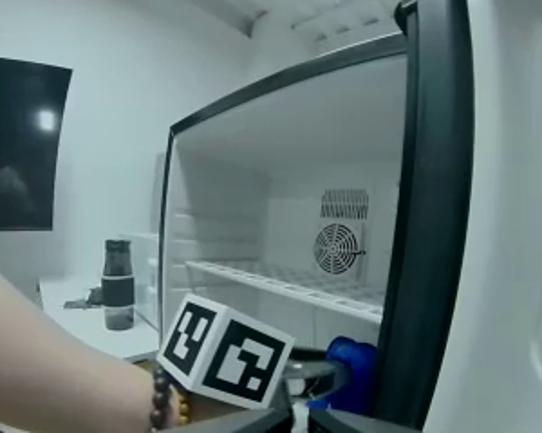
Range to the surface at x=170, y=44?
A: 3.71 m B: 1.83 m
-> B
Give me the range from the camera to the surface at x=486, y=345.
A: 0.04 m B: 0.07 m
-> B
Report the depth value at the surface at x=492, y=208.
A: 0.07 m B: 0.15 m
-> A
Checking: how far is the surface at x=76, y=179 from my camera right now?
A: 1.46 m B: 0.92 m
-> A
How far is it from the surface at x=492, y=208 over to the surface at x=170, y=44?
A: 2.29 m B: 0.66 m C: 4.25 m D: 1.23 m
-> A
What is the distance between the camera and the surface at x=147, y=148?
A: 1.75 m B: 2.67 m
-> A
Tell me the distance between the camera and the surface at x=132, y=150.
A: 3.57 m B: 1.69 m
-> B
